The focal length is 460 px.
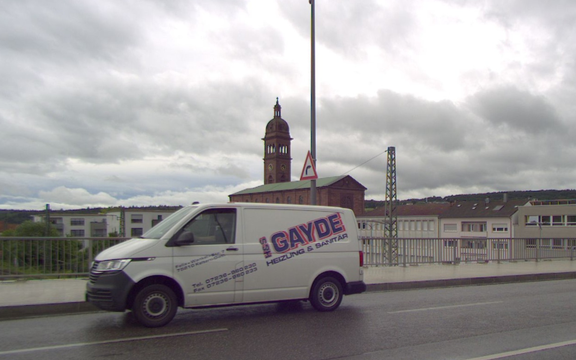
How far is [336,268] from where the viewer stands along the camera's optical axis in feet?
27.2

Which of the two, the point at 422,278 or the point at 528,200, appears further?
the point at 528,200

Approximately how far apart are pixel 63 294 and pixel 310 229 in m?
4.81

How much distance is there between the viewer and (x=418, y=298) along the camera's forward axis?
8.88 meters

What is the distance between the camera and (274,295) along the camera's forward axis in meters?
7.82

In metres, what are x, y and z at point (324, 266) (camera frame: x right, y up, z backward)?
(0.67, -1.52, -8.20)

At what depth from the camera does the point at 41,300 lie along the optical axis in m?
8.45

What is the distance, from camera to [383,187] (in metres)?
34.7

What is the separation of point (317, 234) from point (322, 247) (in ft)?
0.78

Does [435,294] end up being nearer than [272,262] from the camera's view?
No

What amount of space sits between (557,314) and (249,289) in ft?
16.8

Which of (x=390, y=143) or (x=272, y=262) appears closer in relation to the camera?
(x=272, y=262)

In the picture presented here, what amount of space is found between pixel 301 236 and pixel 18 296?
520 cm

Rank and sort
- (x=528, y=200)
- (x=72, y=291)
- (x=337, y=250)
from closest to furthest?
(x=337, y=250) < (x=72, y=291) < (x=528, y=200)

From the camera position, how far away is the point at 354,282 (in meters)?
8.46

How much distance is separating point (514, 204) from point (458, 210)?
949 cm

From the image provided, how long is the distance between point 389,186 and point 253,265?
92.1ft

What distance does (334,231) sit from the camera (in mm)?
8452

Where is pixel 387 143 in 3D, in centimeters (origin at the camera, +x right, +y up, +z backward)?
(773, 272, -3501)

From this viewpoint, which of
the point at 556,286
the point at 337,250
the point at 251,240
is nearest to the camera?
the point at 251,240

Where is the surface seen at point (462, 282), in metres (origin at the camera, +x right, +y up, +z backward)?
(4.63, -2.60, -11.51)

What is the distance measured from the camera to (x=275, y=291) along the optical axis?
7779 millimetres

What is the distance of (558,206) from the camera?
6245 cm
